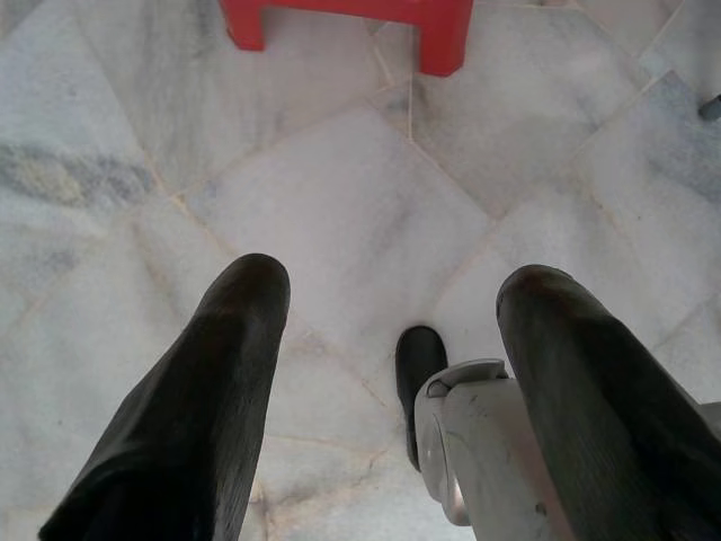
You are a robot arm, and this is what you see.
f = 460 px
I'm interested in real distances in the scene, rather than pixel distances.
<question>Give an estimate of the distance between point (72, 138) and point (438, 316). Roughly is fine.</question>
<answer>roughly 24 inches</answer>
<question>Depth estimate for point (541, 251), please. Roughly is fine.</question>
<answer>roughly 26 inches</answer>
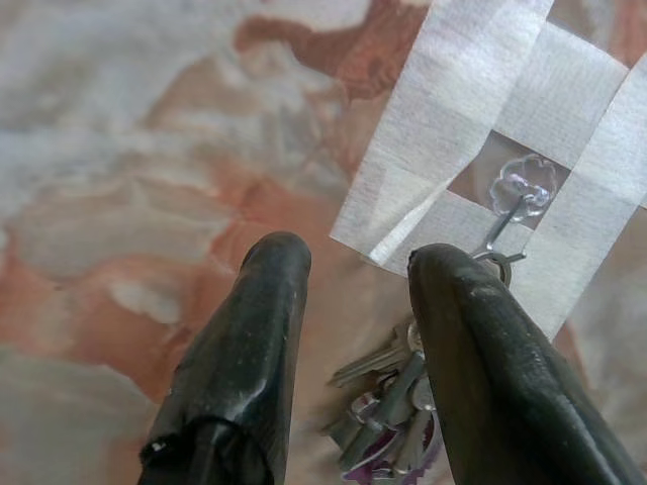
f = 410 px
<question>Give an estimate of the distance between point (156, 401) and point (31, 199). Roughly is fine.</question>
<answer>roughly 3 inches</answer>
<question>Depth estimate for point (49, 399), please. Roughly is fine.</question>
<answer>roughly 6 inches</answer>
